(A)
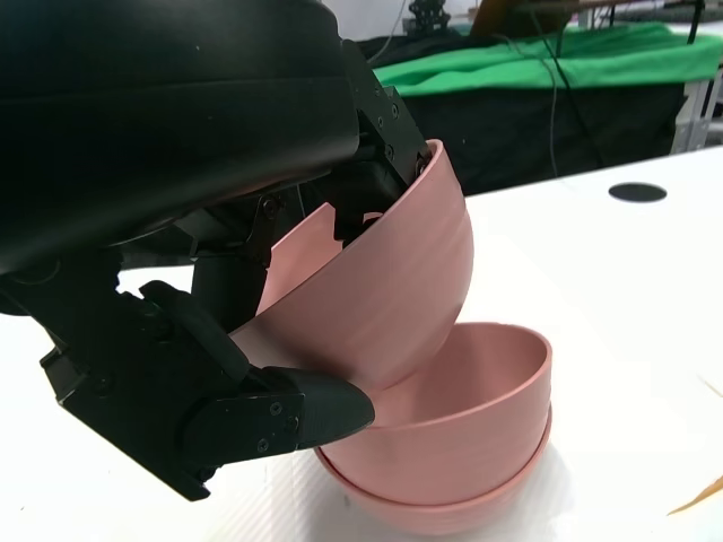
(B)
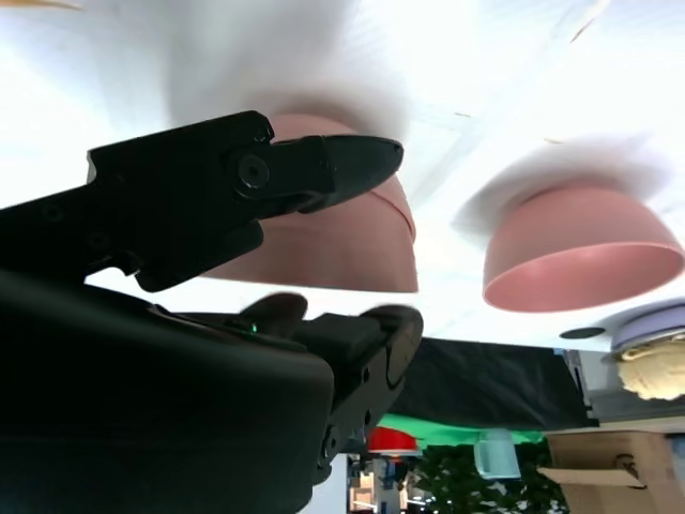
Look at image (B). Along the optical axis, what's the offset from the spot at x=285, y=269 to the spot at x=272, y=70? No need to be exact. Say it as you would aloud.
Five centimetres.
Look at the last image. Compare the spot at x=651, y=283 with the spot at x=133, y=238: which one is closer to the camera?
The spot at x=133, y=238.
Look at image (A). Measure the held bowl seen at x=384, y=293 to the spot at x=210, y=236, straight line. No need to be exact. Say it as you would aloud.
Six centimetres.
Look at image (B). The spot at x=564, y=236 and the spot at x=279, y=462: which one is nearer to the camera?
The spot at x=279, y=462.
